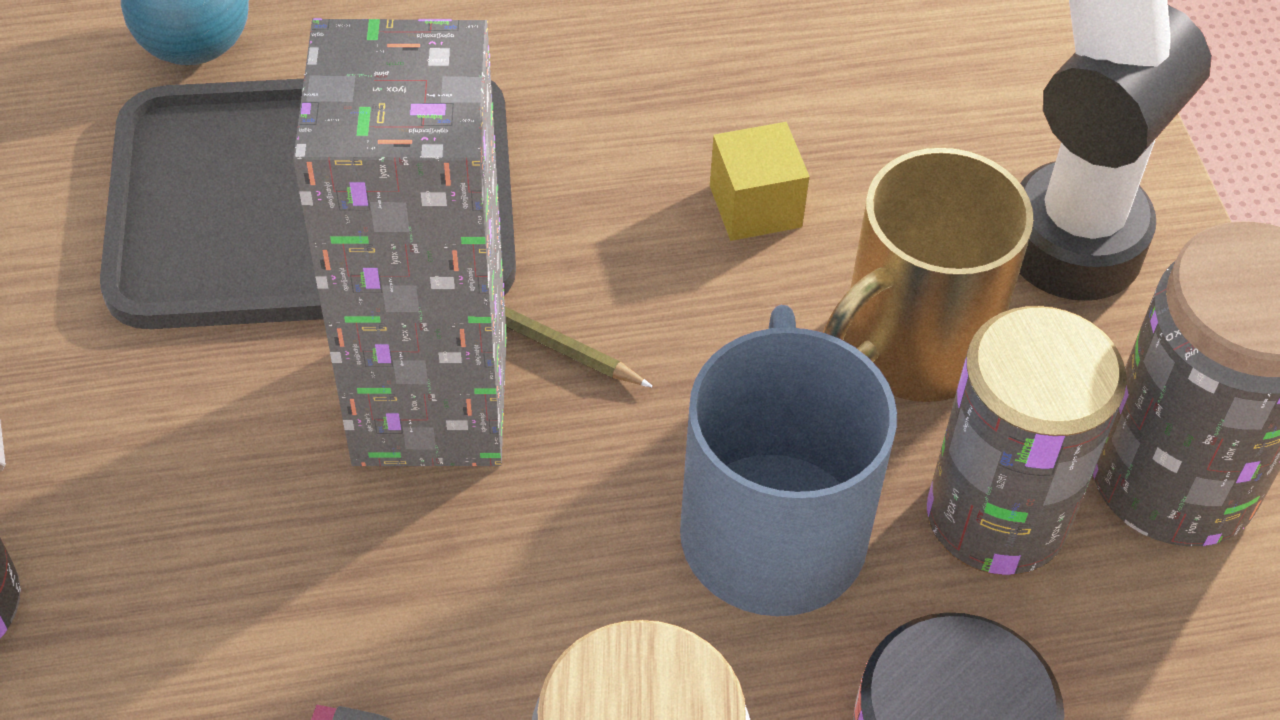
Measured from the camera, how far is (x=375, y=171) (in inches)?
27.83

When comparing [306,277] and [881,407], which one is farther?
[306,277]

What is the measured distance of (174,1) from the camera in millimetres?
974

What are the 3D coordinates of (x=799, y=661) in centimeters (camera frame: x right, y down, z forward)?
(7.0, 13.3, 81.7)

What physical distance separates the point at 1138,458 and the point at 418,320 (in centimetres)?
32.3

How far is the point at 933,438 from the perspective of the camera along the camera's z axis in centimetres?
88.9

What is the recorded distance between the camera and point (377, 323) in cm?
78.4

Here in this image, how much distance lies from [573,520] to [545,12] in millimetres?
339

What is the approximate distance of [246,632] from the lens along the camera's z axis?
82.0 cm

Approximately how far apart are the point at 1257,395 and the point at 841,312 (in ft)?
0.601

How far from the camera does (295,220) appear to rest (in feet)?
3.142

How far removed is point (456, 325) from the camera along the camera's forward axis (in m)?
0.785

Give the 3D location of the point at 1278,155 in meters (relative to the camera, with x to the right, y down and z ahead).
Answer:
(0.760, -0.243, 2.204)

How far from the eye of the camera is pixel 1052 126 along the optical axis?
0.869 metres

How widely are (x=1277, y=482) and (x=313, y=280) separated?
48.1cm

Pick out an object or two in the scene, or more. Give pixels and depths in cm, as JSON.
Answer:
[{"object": "can", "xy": [1024, 438], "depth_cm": 75.5}, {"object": "cube", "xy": [758, 181], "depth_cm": 93.2}]

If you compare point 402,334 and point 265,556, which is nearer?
point 402,334
